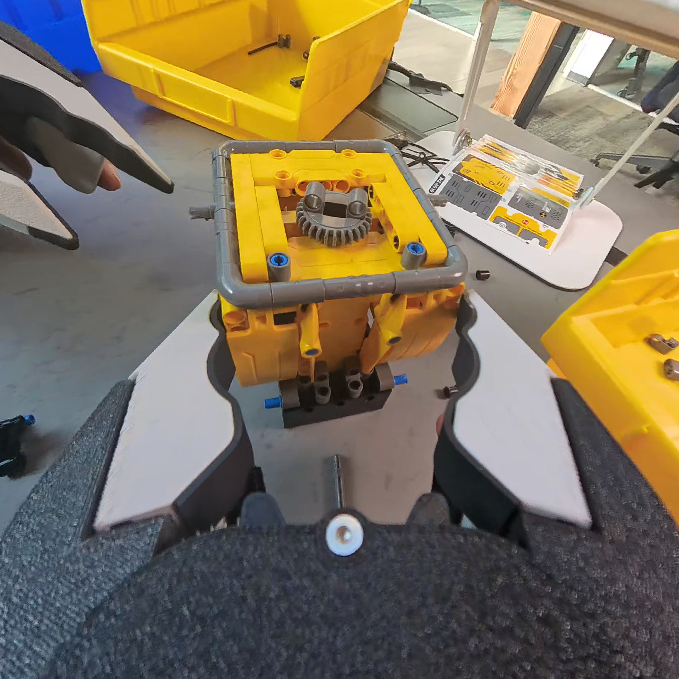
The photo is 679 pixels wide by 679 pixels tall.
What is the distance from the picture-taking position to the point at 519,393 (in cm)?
8.2

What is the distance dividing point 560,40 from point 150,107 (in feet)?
6.246

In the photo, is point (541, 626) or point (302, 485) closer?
point (541, 626)

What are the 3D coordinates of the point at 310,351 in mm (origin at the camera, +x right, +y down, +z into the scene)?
(-10, 4, 121)

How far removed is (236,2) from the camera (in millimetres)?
395

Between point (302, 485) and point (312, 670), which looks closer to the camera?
point (312, 670)

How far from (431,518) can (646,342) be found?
281 mm

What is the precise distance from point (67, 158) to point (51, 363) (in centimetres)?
11.4

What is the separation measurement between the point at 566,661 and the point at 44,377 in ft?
0.766

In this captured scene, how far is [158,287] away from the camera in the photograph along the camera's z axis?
0.224 meters

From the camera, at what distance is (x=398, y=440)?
186mm

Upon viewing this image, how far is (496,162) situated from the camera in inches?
13.59

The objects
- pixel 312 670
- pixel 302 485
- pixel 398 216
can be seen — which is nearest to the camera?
pixel 312 670

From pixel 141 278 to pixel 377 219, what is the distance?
0.175 metres

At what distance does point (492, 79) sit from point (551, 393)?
3.405m

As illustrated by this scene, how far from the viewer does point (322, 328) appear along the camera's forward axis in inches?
5.04

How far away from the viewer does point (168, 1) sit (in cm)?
32.2

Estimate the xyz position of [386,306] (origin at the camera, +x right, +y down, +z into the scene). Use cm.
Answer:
(1.8, -1.3, 12.3)

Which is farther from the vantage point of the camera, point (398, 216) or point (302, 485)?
point (302, 485)

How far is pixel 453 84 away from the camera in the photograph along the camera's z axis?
233.8 centimetres

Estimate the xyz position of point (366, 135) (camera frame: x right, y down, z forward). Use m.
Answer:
(0.032, -0.236, 0.369)

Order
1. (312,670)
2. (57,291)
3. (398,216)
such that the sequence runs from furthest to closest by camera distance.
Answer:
(57,291) → (398,216) → (312,670)

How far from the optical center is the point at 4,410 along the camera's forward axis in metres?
0.173
